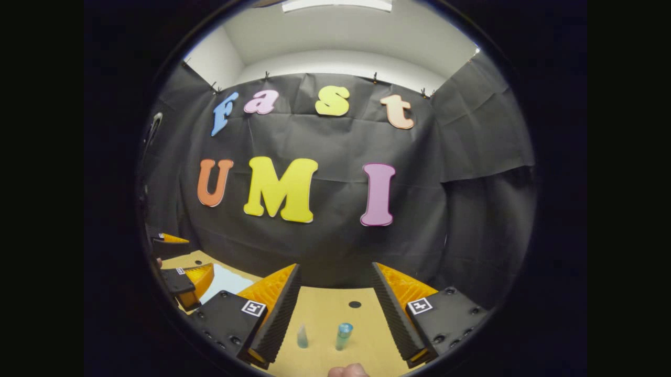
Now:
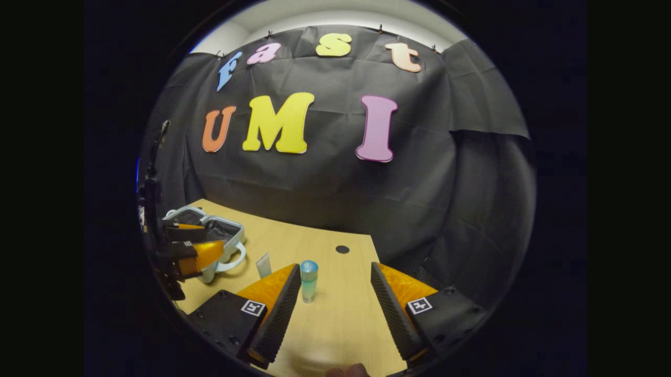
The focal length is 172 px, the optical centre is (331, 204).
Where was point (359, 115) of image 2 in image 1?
[362, 184]
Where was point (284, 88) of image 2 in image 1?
[286, 150]
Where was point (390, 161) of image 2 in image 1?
[391, 223]
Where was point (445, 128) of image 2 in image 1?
[437, 181]
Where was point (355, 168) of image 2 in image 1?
[360, 234]
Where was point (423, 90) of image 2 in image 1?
[416, 147]
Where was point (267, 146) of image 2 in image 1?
[271, 213]
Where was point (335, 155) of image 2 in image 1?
[341, 224]
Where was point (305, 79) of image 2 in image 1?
[307, 143]
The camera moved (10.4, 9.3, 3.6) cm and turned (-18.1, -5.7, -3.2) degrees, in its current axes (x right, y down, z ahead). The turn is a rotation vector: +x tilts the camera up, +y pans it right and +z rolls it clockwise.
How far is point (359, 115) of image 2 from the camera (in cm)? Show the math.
Match in image 1: (362, 184)
Lens distortion: too large to triangulate
Depth ~ 66.4 cm
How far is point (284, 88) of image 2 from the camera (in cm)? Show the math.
Match in image 1: (286, 150)
Lens distortion: too large to triangulate
Depth ~ 65.0 cm
